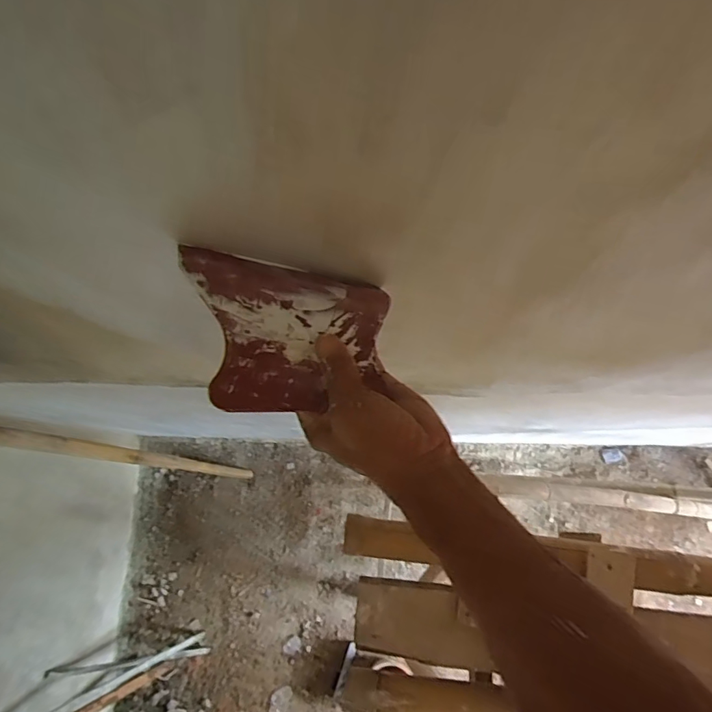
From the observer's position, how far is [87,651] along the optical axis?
2.052m

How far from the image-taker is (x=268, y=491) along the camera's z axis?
271.9 cm

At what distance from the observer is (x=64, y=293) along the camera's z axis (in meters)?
0.449

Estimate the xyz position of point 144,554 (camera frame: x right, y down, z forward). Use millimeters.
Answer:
(-1128, 1059, 2495)

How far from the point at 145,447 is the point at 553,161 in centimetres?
263.2

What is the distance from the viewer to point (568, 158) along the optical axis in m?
0.241

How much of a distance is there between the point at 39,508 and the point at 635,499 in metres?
2.115

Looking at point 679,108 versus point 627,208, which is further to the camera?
point 627,208

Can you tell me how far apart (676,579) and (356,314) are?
0.826 m

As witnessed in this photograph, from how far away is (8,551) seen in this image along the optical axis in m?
1.657

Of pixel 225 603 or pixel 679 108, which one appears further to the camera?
pixel 225 603

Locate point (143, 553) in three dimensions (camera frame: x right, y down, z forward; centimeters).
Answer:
(-113.1, 104.9, 248.8)

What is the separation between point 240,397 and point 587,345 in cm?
46.9

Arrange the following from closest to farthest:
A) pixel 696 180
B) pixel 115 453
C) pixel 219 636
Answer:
pixel 696 180
pixel 115 453
pixel 219 636

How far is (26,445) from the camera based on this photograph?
1.412 metres

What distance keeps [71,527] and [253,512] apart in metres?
0.923

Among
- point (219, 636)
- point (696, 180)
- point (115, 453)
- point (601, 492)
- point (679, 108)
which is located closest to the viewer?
point (679, 108)

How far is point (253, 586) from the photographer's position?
99.29 inches

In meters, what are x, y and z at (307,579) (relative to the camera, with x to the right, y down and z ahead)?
(-0.264, 1.218, 2.553)

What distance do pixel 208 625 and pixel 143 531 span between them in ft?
1.982

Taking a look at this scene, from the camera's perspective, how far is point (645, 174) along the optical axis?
254 millimetres

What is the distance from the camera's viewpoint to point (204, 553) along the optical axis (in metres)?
2.559
